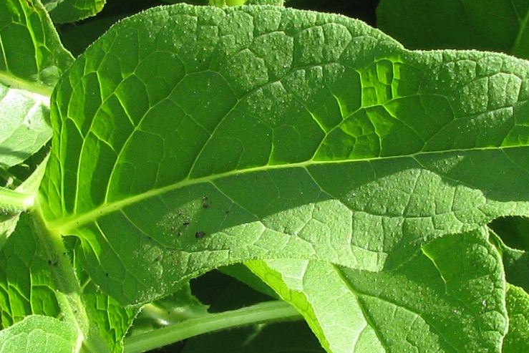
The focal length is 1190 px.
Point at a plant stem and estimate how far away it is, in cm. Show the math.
Pixel: (210, 326)
Endpoints: (124, 345), (293, 307)
Size in the image = √((293 - 124)² + (345 - 307)²) = 173 px
Physical size ≈ 5.0 cm
Depth = focal length × physical size / size in the image = 1190 × 5.0 / 173 = 34.4 cm
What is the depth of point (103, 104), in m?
0.27
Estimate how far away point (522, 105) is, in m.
0.26
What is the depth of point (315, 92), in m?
0.26
